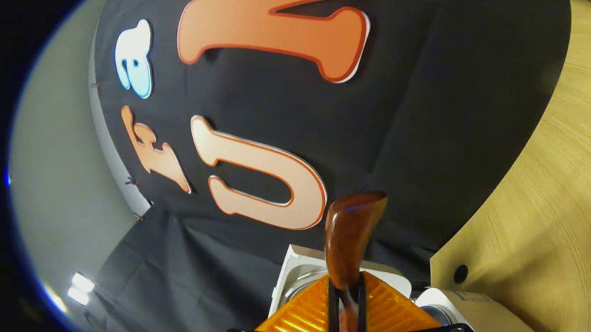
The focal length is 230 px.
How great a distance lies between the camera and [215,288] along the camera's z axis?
2.244 ft

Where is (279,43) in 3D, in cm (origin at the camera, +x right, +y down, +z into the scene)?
(-3.2, -19.6, 28.0)

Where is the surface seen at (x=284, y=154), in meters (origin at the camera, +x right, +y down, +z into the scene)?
(-0.020, -0.022, 0.398)

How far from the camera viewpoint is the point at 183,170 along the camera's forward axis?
1.832 feet

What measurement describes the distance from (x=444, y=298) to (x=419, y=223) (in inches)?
10.11

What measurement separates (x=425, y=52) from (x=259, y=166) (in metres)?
0.36

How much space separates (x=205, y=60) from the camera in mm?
331

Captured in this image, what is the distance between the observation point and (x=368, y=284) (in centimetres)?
10.6

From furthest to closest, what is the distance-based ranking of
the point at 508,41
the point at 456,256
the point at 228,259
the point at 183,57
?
1. the point at 228,259
2. the point at 456,256
3. the point at 183,57
4. the point at 508,41

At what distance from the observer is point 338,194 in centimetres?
42.3

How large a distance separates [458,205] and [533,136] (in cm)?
24.0

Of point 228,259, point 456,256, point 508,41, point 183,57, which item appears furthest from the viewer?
point 228,259

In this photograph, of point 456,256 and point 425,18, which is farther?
point 456,256

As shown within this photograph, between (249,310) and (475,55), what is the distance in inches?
37.77

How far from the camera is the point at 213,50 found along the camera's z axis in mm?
317

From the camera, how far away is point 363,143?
345mm

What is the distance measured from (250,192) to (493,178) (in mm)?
517

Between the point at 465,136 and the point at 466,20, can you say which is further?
the point at 465,136

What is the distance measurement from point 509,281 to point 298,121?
1.694 feet

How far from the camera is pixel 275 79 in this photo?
319 mm

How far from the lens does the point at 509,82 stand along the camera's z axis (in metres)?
0.21

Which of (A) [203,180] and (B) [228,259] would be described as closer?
(A) [203,180]

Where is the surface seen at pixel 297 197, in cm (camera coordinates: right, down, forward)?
(0.3, 7.1, 45.8)
